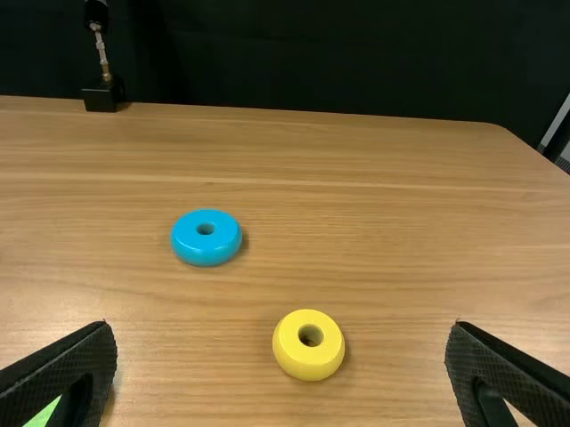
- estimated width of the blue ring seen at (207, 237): 0.061 meters
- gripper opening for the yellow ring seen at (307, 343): 0.046 meters
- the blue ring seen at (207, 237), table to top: 0.021 meters
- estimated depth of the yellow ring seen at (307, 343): 0.240 meters
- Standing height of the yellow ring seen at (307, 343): 0.022 meters
